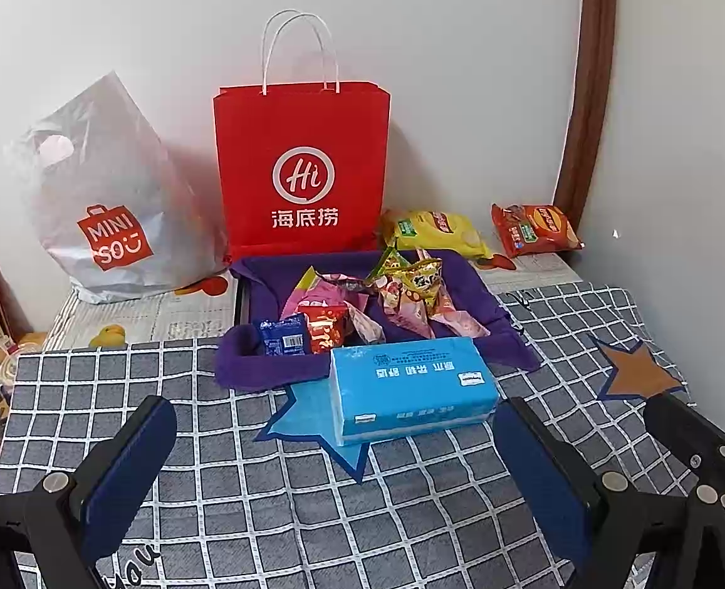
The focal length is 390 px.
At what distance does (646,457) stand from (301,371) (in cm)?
42.0

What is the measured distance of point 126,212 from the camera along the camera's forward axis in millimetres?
415

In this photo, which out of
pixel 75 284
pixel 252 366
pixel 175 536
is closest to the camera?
pixel 175 536

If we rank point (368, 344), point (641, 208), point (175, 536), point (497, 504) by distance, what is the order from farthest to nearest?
point (641, 208), point (368, 344), point (497, 504), point (175, 536)

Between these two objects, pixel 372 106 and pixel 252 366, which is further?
pixel 372 106

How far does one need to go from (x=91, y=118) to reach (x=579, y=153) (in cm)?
86.0

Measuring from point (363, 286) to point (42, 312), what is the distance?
28.24 inches

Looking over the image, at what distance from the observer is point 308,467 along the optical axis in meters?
0.331

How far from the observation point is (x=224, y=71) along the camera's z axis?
494 millimetres

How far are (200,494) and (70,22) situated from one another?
68.8cm

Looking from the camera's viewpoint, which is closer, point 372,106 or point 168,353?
point 168,353

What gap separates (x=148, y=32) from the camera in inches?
16.41

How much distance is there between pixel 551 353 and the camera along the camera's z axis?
470 mm

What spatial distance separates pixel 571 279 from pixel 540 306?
143mm

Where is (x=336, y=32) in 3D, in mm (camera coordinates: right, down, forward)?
(-33, -410, 502)

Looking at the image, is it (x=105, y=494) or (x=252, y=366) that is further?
(x=252, y=366)

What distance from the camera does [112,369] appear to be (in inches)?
14.93

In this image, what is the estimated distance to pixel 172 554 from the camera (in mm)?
238

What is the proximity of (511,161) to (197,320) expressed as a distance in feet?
2.126

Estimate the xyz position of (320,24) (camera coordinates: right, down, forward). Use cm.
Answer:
(-5.7, -41.9, 48.8)

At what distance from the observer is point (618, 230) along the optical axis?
653mm

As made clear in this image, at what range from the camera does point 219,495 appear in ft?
0.964

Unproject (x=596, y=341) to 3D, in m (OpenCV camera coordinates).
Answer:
(0.347, 0.070, 0.492)
